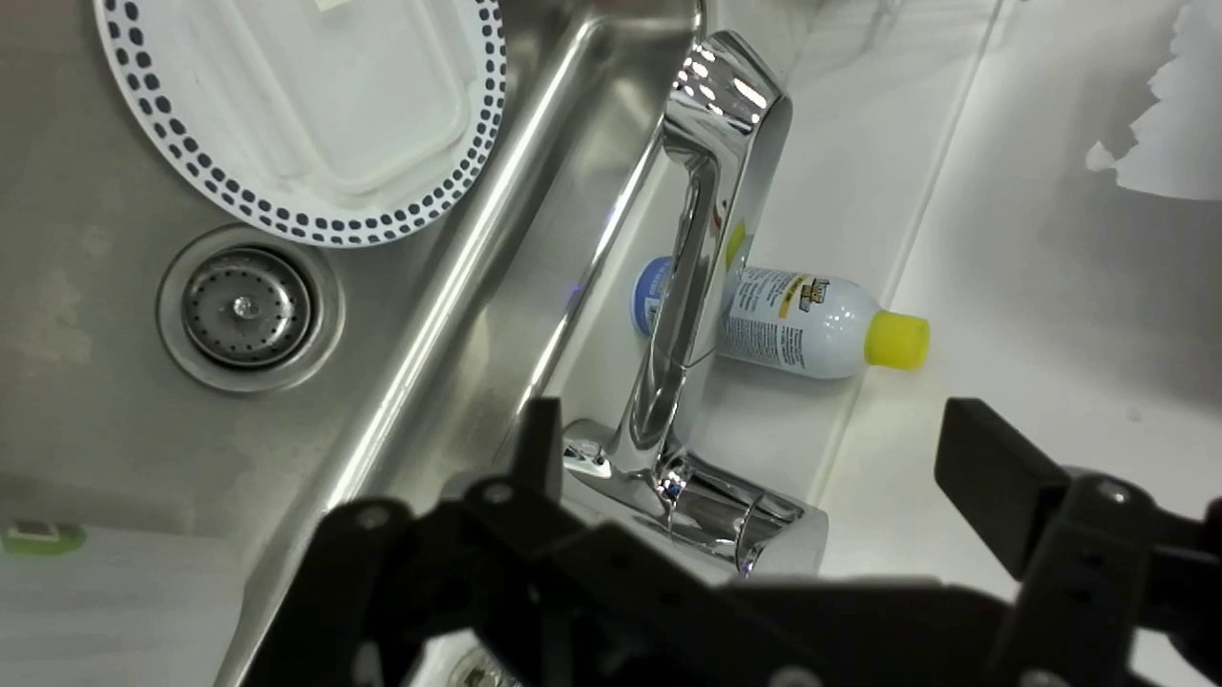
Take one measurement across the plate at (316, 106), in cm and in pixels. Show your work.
True size ~ 24.6 cm
Edges: (139, 123), (500, 123)
Size in the image = 500 - 139 = 361 px
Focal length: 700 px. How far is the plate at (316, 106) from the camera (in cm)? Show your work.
Depth = focal length * true size / size in the image = 700 * 24.6 / 361 = 47.7 cm
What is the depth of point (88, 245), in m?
0.400
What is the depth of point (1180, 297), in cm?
40.0
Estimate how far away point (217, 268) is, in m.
0.452
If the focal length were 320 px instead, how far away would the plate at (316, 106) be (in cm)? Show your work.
Depth = focal length * true size / size in the image = 320 * 24.6 / 361 = 21.8 cm
